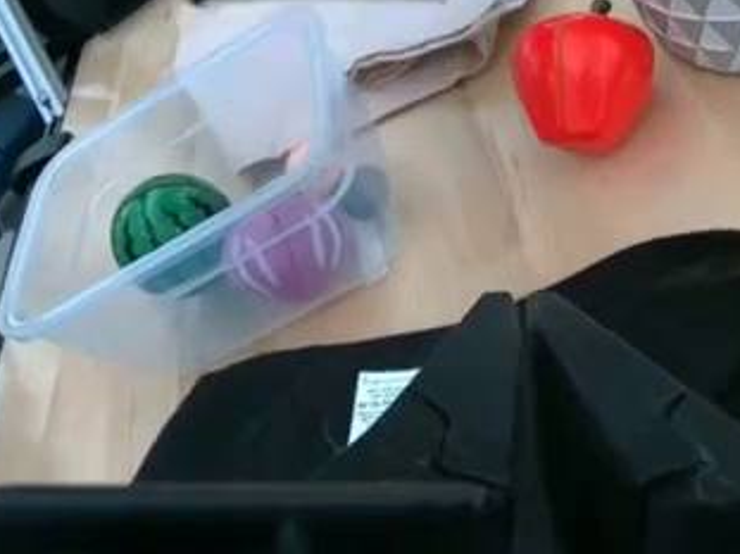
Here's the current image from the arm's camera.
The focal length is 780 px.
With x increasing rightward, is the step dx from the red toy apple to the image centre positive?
No
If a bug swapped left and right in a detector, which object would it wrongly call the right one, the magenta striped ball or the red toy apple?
The magenta striped ball
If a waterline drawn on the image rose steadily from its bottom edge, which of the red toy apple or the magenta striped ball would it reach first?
The magenta striped ball
